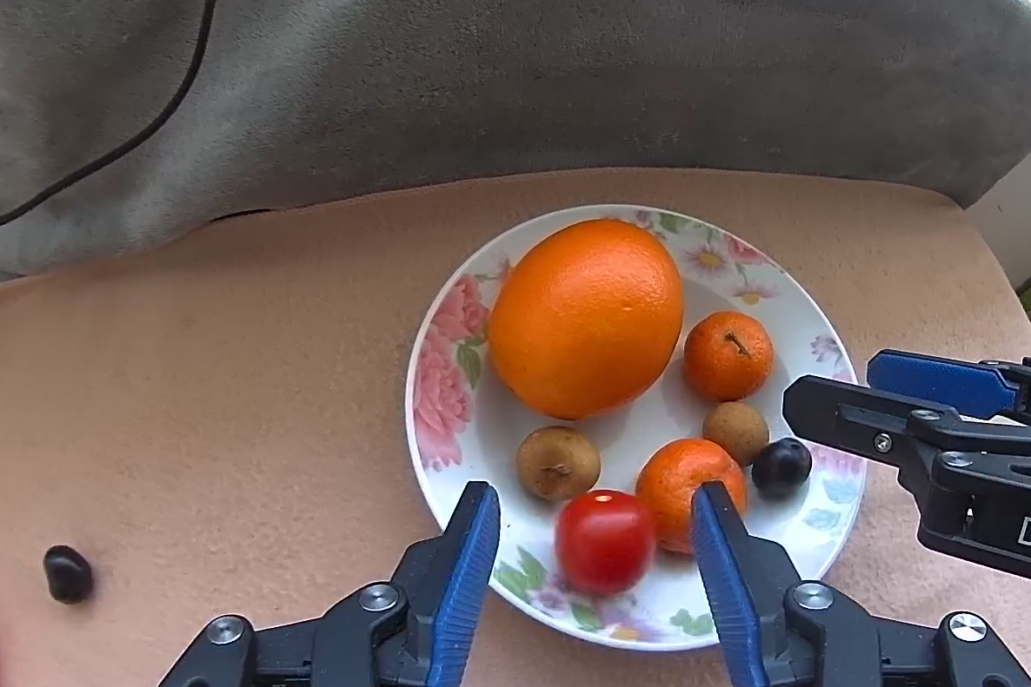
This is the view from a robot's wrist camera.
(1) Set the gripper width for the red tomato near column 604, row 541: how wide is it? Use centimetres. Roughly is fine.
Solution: 3cm
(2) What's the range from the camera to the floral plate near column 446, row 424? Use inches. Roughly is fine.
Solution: 7in
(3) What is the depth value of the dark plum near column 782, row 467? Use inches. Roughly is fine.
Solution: 7in
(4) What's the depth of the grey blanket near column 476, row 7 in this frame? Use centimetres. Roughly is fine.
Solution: 15cm
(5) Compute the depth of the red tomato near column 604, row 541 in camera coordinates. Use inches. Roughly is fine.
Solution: 6in
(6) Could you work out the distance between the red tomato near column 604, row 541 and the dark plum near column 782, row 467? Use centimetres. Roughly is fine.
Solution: 7cm
